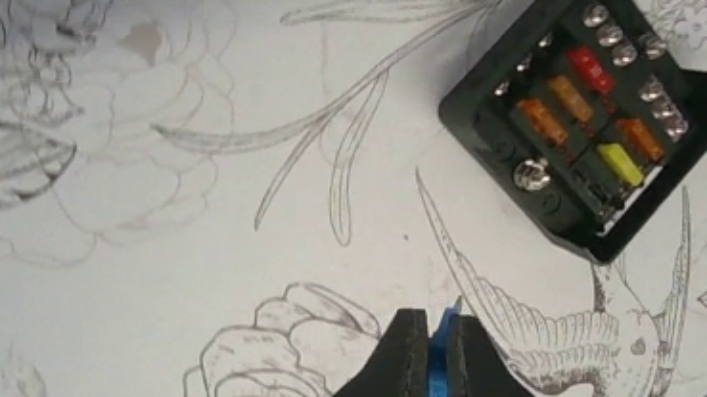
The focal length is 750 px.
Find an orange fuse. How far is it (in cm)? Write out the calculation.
Pixel: (548, 127)
Endpoints: (526, 100), (562, 143)
Span in pixels = √((562 − 526)² + (143 − 100)²) = 56 px
Physical span ≈ 2.0 cm
Distance from the camera = focal length × physical span ÷ span in pixels = 750 × 2.0 ÷ 56 = 26.8 cm
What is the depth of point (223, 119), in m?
0.256
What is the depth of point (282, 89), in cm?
26.1
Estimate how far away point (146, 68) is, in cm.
24.2
